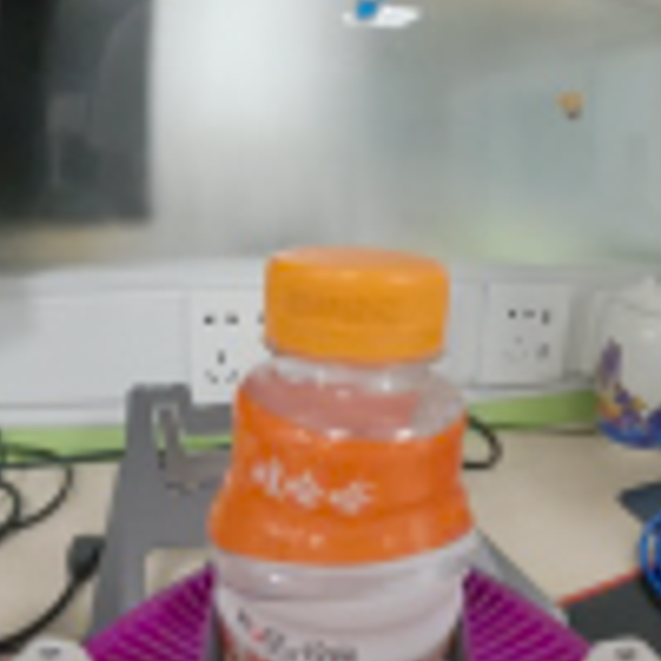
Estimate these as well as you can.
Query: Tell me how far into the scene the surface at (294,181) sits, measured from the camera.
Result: It's about 42.5 cm away.
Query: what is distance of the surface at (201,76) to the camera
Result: About 38.7 cm from the camera.
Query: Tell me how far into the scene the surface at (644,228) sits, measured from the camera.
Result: Close to 51.2 cm.
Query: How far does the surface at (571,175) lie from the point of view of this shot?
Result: Roughly 47.8 cm from the viewpoint.
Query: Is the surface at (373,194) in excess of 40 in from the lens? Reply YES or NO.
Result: NO.
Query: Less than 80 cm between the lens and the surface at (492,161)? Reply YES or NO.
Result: YES.
